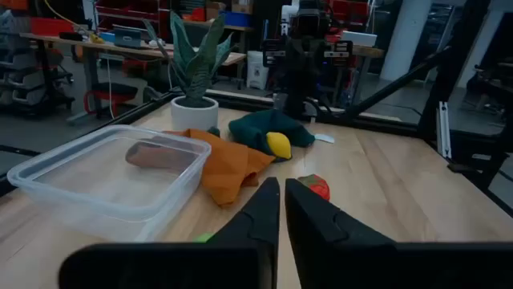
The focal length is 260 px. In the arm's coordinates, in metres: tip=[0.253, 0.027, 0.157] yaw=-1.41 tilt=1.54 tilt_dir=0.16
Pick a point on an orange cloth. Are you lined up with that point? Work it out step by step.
Orange cloth: pixel (236, 163)
Where the gripper would land if it went straight down: below the image
Offset right in the image ≈ -0.030 m
Offset up in the image ≈ 0.241 m
Image right, in the arm's axes = (cos(yaw), sin(yaw)) = (cos(-1.41), sin(-1.41)) = (0.160, -0.987)
Image up, in the arm's axes = (-sin(yaw), cos(yaw)) = (0.987, 0.160)
Move = offset right × image right + offset up × image up = -0.030 × (0.160, -0.987) + 0.241 × (0.987, 0.160) = (0.233, 0.068) m
Target = tip + move = (0.253, 0.027) + (0.233, 0.068) = (0.486, 0.095) m
Distance to move = √(0.233² + 0.068²) = 0.243 m
Lined up (within 0.02 m)? 0.243 ≥ 0.02, so no
